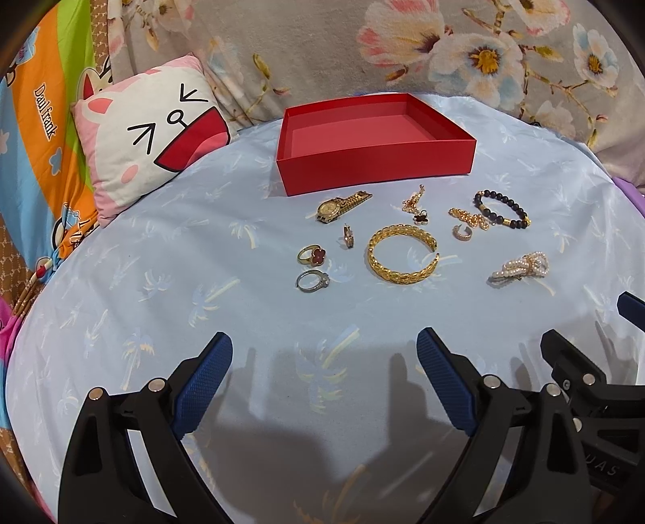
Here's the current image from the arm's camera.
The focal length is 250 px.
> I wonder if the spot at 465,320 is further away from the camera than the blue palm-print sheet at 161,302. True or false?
false
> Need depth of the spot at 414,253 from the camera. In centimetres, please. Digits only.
18.9
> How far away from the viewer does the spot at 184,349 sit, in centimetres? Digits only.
14.9
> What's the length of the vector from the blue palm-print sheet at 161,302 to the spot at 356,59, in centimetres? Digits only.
53.4
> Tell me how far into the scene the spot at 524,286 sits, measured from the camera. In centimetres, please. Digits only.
14.5
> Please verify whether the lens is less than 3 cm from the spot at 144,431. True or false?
false
